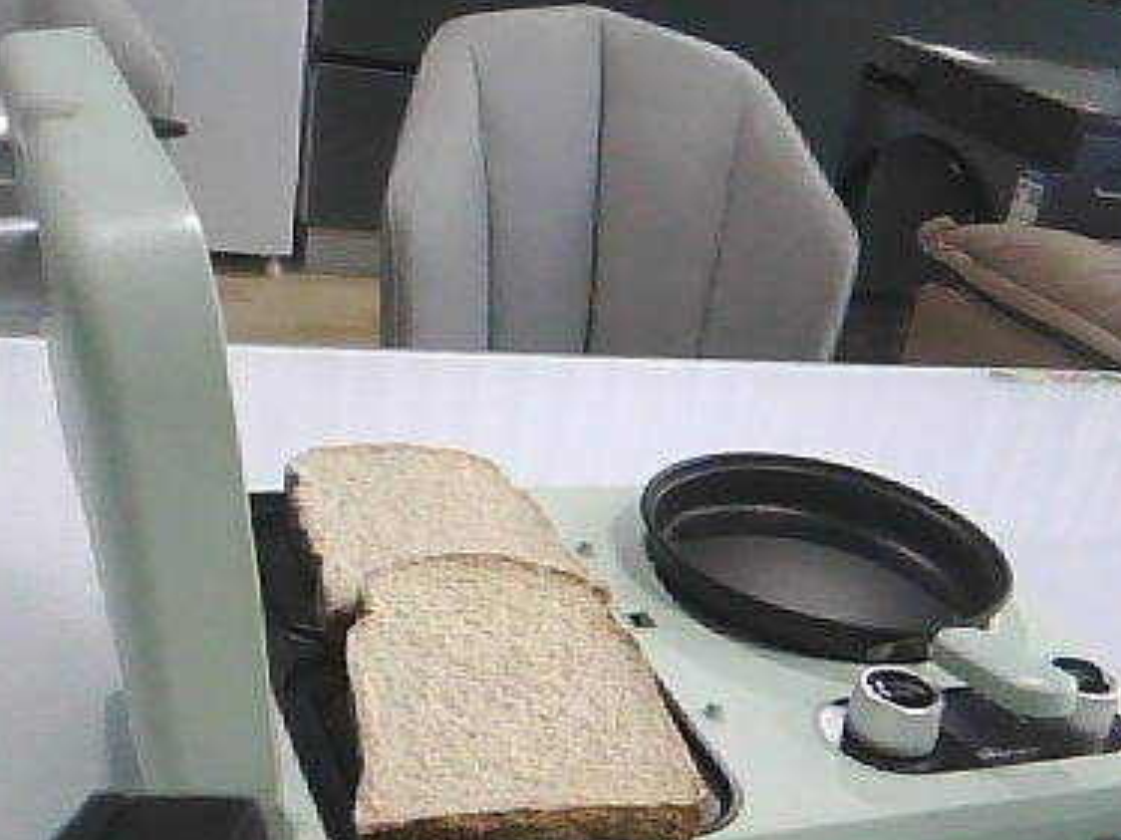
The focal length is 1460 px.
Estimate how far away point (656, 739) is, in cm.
47.7
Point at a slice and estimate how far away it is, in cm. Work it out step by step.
Position in the image: (518, 730)
Endpoints: (356, 712), (658, 695)
Apparent size = sqrt((658 - 356)^2 + (712 - 695)^2) = 302 px
Real size: about 10.1 cm
Depth = focal length * real size / apparent size = 1460 * 10.1 / 302 = 48.8 cm
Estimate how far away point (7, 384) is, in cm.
80.3
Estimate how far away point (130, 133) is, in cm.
36.6
